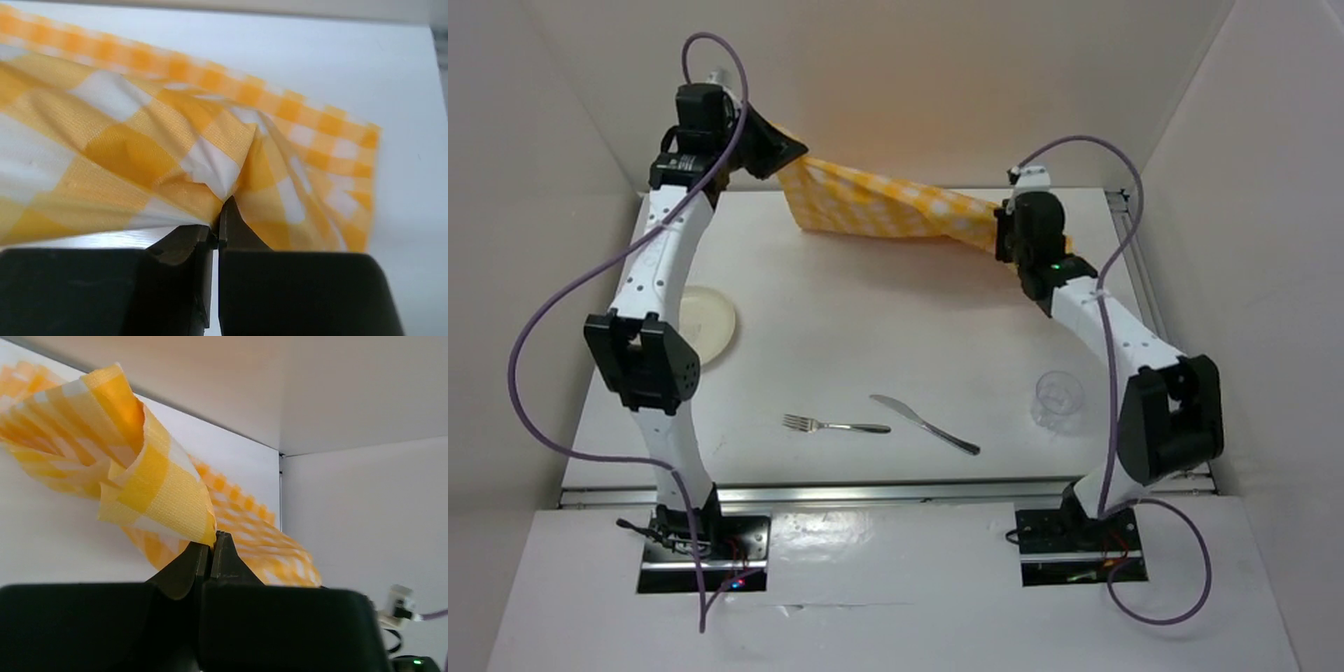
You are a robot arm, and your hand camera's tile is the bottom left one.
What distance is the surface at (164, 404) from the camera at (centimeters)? 53.9cm
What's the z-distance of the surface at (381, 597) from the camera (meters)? 0.724m
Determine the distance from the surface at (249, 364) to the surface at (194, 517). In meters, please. 0.340m
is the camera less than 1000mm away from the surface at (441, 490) yes
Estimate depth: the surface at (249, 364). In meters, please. 0.385m
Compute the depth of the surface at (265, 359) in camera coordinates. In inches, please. 14.7in
